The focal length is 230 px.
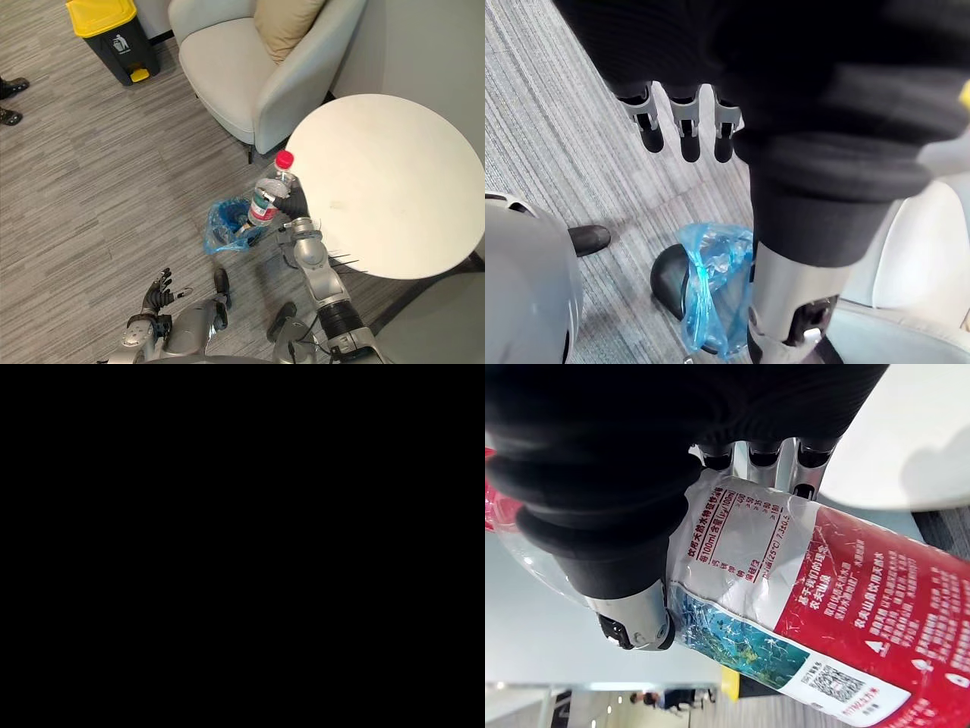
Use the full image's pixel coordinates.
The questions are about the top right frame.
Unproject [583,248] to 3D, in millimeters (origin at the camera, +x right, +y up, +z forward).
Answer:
(-318, -127, 487)

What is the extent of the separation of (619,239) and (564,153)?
0.231 m

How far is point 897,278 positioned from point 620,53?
2.375ft

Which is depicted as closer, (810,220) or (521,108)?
(810,220)

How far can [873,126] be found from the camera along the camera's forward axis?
0.164ft

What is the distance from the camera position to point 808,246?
0.064m

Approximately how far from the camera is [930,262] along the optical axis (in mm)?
585

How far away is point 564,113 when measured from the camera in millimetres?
526

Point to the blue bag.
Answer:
[713,281]

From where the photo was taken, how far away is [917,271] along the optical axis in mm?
571

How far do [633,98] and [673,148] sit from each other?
0.553 metres

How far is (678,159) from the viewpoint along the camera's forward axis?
26.12 inches

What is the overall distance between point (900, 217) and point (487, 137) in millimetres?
1007

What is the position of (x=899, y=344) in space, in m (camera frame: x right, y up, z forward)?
(0.439, -0.411, 0.605)

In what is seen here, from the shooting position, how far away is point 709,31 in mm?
55

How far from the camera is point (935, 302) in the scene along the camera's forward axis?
54.6cm

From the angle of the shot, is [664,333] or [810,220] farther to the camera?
[664,333]
